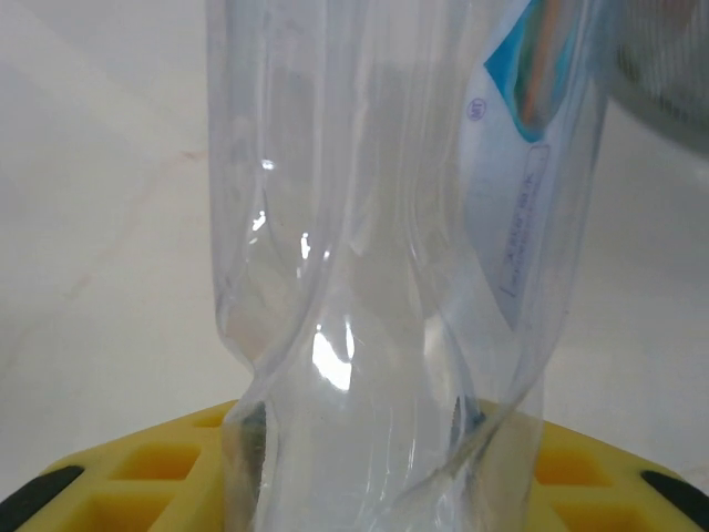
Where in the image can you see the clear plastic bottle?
(366, 222)

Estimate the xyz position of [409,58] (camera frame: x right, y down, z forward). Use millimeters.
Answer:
(31, -113, 235)

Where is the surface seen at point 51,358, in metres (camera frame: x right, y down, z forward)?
(-0.172, 0.053, 0.247)

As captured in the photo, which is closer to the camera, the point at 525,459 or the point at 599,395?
the point at 525,459

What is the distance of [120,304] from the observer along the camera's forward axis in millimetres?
244

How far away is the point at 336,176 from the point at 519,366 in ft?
0.426

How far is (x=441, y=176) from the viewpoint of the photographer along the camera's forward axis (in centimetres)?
21.8

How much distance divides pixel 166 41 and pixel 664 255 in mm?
301

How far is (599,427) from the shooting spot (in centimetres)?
18.2

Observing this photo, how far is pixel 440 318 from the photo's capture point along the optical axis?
0.206 meters

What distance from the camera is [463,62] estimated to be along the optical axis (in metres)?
0.226

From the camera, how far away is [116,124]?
0.269 meters

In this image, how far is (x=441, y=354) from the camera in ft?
0.660

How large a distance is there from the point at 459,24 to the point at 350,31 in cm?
5.9

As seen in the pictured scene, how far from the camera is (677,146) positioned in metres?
0.191

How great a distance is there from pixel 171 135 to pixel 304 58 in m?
0.091

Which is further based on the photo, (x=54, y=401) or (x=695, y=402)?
(x=54, y=401)

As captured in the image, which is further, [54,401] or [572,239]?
[54,401]
